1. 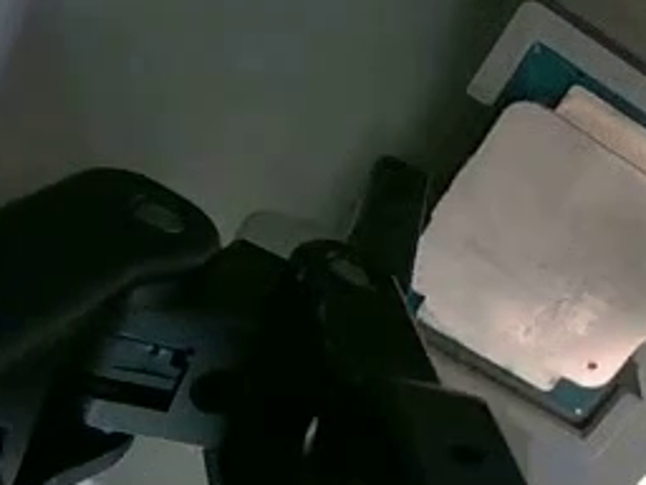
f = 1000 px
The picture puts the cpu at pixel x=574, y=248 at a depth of 6 inches.
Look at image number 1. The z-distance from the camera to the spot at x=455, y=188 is 6 inches.
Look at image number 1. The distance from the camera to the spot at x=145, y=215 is 4 inches.
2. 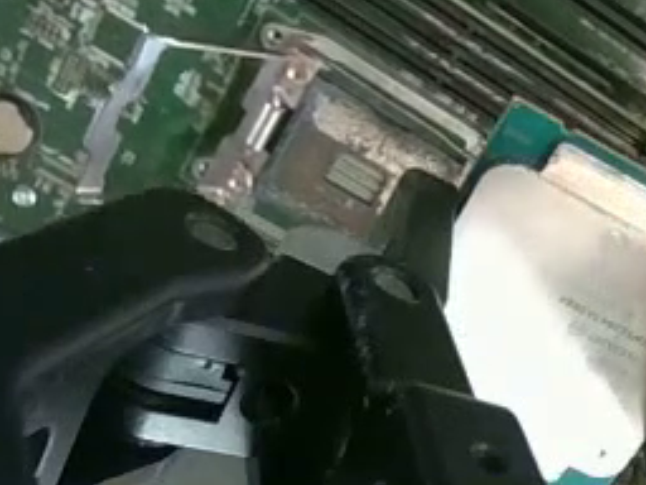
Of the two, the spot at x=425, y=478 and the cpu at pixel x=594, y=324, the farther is the cpu at pixel x=594, y=324.
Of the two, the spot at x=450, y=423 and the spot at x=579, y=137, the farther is the spot at x=579, y=137.
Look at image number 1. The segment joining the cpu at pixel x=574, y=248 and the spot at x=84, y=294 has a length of 4 inches.
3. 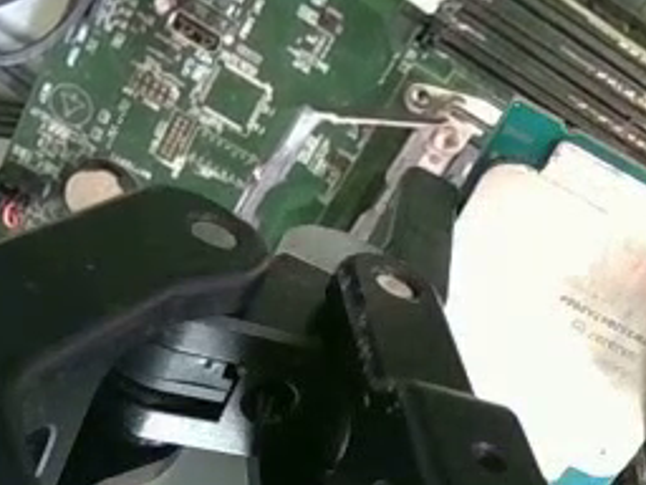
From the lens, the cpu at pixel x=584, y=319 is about 5 inches away.
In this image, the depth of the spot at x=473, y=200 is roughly 5 inches.
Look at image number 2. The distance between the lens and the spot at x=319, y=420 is 4 inches.
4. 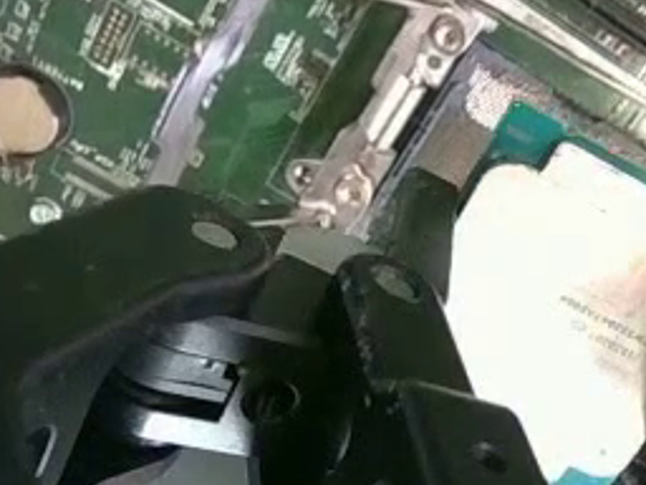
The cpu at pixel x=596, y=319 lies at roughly 5 inches from the camera.
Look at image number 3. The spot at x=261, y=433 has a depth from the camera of 4 inches.
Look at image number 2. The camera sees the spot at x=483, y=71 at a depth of 14 inches.
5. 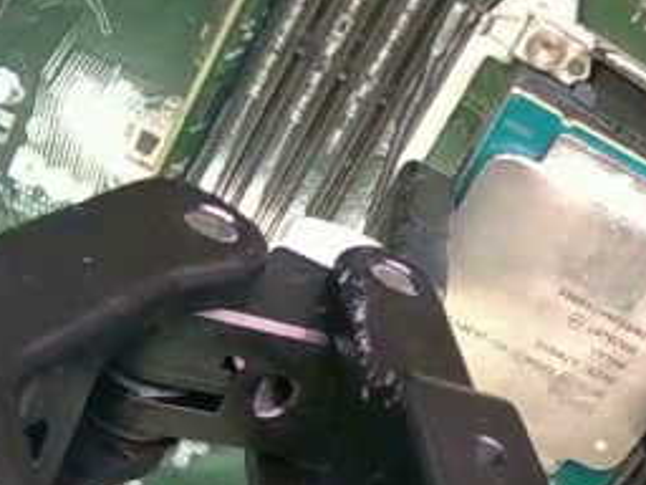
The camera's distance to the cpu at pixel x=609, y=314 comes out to 5 inches.
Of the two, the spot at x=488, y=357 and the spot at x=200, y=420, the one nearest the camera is the spot at x=200, y=420.
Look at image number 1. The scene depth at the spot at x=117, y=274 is 4 inches.
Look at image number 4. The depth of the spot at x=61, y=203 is 11 inches.
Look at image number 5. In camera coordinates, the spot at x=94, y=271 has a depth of 4 inches.
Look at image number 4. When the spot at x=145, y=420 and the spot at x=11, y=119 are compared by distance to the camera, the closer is the spot at x=145, y=420.
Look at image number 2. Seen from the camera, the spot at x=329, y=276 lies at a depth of 5 inches.
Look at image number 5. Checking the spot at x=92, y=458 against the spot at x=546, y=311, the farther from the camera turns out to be the spot at x=546, y=311.
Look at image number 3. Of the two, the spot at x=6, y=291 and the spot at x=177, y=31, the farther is the spot at x=177, y=31.
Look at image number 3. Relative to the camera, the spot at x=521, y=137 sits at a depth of 5 inches.
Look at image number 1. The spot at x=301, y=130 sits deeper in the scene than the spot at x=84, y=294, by 3 inches.
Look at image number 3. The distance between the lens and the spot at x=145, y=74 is 12 inches.
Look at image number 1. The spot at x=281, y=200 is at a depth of 7 inches.
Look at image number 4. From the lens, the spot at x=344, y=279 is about 4 inches away.
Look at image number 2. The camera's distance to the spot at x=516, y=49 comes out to 13 inches.
